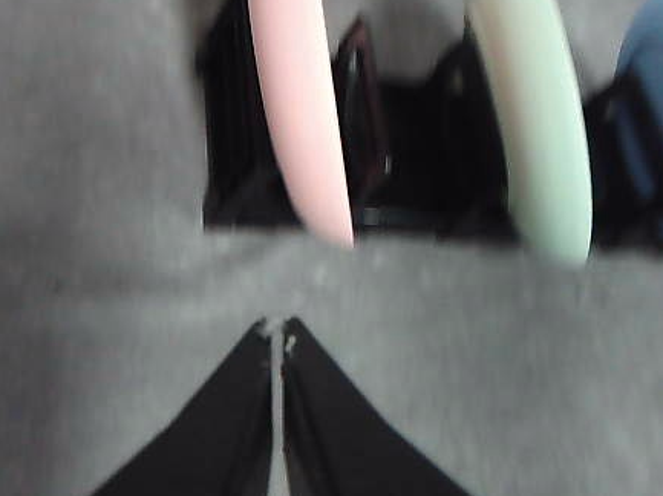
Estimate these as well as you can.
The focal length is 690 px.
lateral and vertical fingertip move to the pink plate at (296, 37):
1 cm to the right, 3 cm up.
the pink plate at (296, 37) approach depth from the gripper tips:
17 cm.
